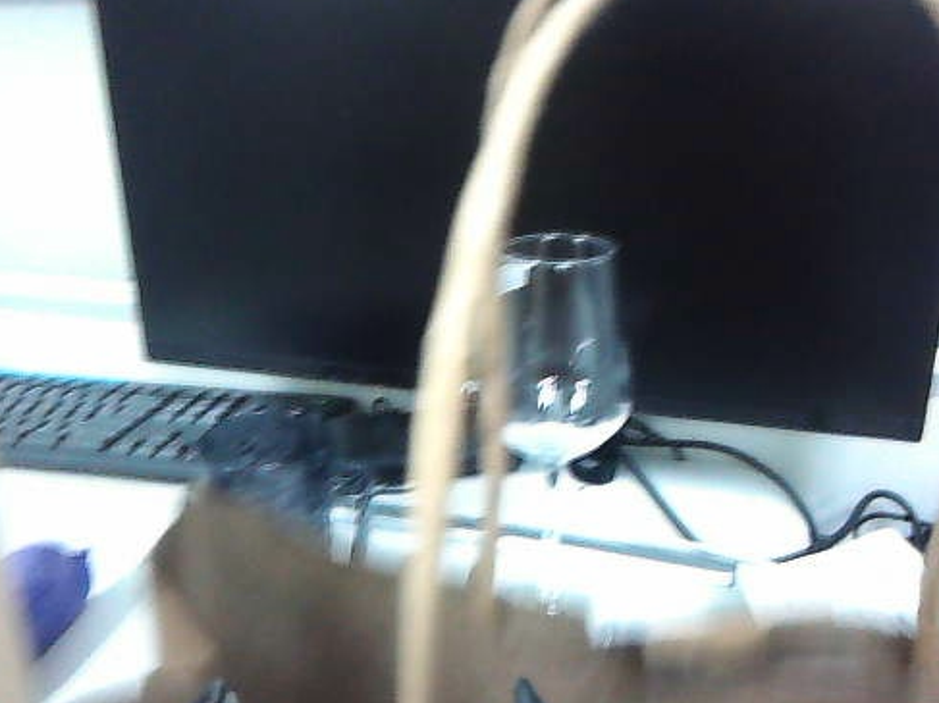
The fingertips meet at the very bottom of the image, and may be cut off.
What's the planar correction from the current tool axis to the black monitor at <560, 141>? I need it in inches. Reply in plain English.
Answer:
Go 2.4 in right and 3.2 in down.
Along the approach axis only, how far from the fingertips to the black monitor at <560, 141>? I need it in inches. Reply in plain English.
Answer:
That'd be 17.1 in.
